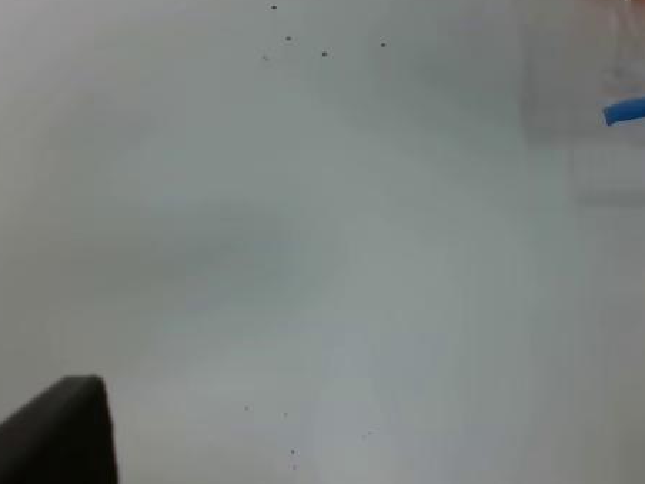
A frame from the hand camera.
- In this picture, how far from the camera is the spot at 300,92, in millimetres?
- About 459 mm.
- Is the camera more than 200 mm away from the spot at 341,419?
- Yes.
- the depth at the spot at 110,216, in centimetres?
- Approximately 43.0 cm.
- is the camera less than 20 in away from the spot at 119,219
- Yes.
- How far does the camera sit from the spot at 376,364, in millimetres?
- 378 mm or so.
